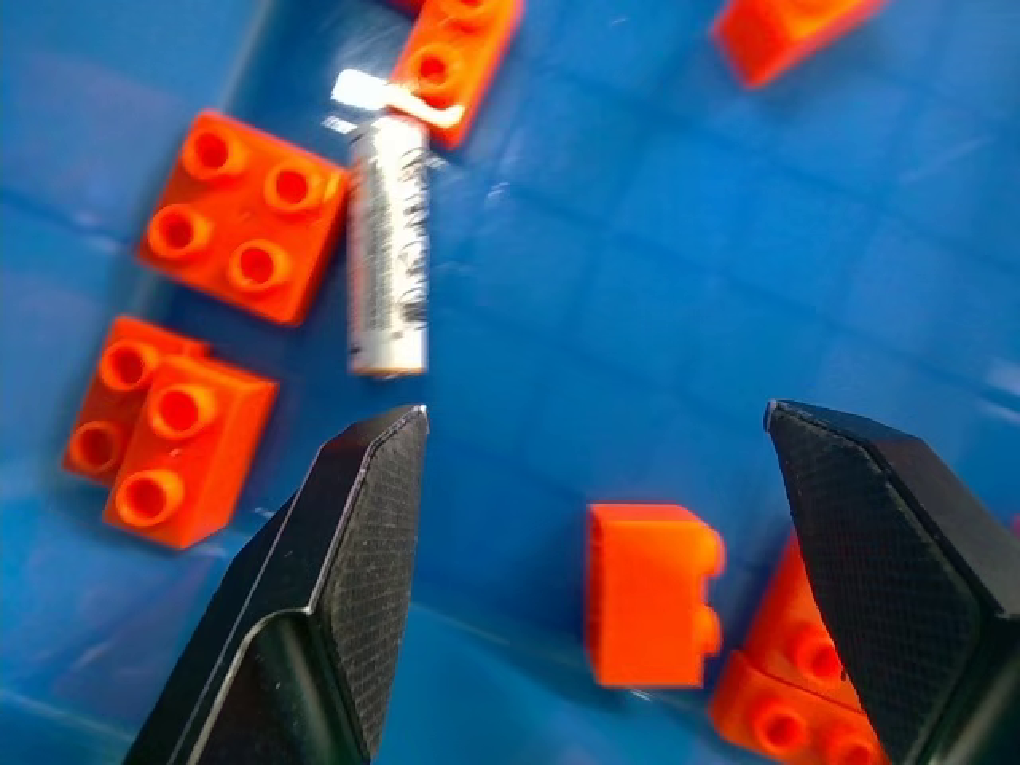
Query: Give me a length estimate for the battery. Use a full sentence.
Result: Based on the photo, the length of the battery is estimated at 2 in.
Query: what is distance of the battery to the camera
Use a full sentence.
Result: The estimated depth of the battery from the camera is 4 in.
